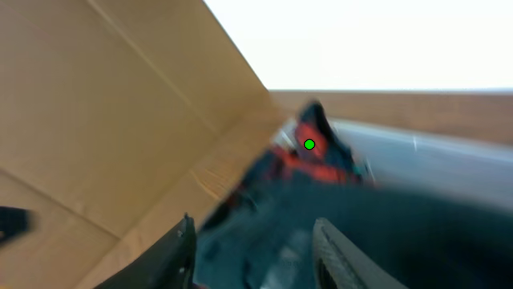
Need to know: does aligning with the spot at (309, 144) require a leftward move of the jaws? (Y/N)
N

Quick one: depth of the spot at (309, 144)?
264 mm

